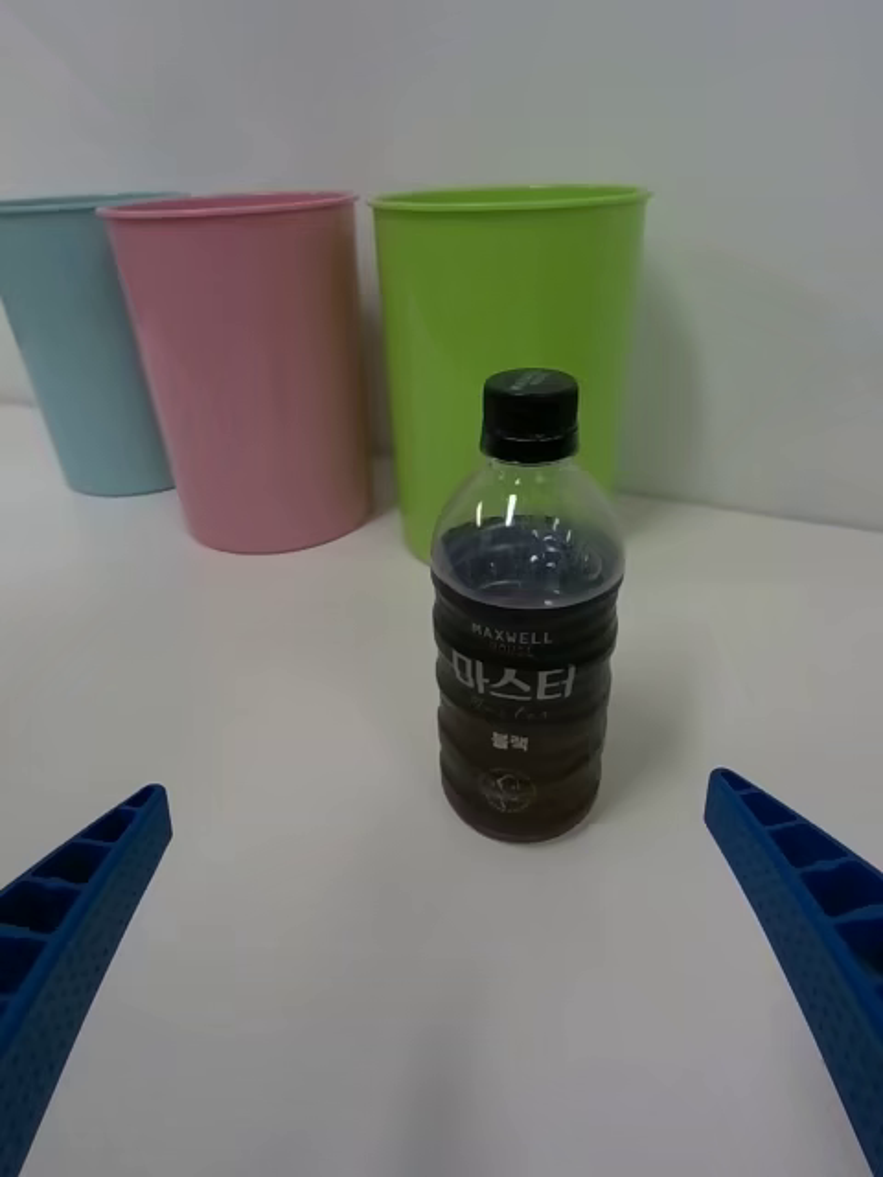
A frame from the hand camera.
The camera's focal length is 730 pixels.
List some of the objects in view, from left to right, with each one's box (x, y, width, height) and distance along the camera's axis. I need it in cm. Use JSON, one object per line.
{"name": "light blue plastic bin", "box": [0, 195, 173, 302], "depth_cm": 52.9}
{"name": "pink plastic bin", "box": [99, 191, 271, 363], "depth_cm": 43.0}
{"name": "green plastic bin", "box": [372, 186, 277, 373], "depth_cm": 37.4}
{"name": "black coffee bottle", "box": [432, 370, 192, 470], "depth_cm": 23.0}

